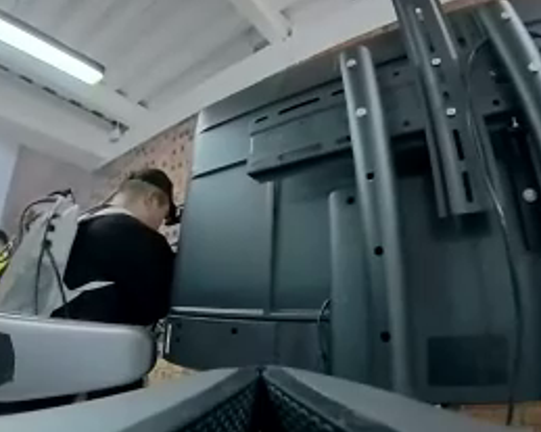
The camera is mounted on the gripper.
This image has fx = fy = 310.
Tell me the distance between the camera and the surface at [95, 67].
Its depth is about 1645mm.
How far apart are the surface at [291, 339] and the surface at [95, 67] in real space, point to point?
roughly 1935mm
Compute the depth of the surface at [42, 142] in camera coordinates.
Roughly 2384mm.
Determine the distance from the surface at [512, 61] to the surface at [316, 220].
Best guess: 359mm.
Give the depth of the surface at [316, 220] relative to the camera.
The surface at [316, 220] sits about 518mm away.
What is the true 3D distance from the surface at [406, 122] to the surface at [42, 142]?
Straight line: 3001mm.
